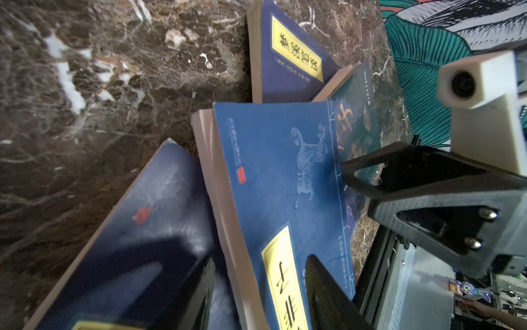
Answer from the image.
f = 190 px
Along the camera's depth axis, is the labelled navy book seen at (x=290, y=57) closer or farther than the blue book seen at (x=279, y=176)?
farther

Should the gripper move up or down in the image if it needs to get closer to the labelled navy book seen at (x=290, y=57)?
up

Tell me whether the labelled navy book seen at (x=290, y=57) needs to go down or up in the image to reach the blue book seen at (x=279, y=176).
down

